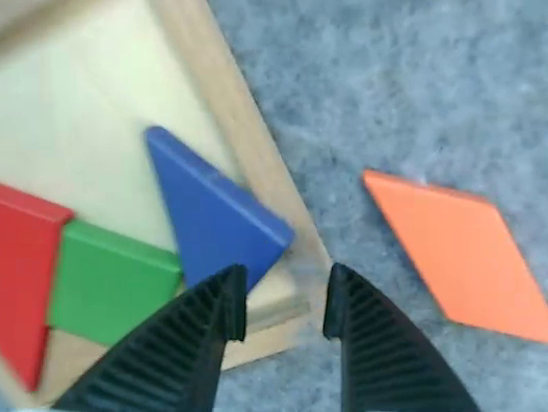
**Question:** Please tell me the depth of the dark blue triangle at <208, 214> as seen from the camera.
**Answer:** 12.2 cm.

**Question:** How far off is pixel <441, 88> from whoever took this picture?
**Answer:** 11.4 cm.

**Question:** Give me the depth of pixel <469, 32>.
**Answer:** 10.9 cm.

